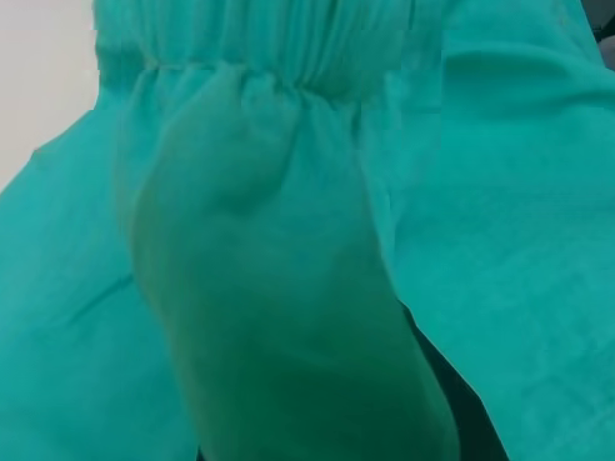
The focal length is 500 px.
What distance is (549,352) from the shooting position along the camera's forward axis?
0.362 feet

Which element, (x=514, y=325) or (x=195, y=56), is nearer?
(x=195, y=56)

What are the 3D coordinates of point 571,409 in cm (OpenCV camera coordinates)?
(5.8, 3.9, 10.9)

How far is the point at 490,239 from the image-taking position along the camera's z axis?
115 mm

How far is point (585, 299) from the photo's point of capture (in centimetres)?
11.4

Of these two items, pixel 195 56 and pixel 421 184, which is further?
pixel 421 184

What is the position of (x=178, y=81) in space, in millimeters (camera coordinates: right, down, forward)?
(-21, -24, 80)

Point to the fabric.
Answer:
(295, 351)

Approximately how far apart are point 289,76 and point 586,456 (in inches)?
3.96

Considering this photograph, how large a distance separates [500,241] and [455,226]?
11 millimetres

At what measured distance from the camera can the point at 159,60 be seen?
0.270 feet

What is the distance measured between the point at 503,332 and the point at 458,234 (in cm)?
2.4

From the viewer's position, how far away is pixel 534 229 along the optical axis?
118mm

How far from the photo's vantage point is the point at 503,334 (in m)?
0.11

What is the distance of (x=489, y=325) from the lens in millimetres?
111

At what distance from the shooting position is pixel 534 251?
0.12 m
